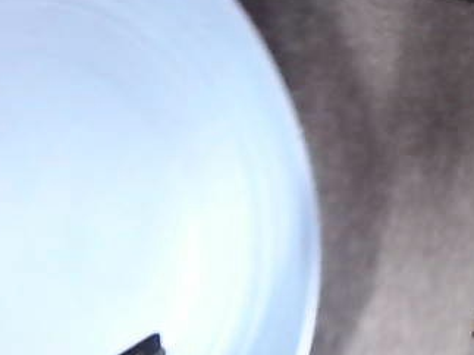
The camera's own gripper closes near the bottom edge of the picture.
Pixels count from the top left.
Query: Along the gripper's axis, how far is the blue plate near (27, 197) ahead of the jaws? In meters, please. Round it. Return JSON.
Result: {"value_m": 0.08}
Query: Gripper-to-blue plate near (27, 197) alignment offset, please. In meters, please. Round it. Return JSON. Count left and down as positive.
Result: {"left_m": 0.09, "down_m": -0.01}
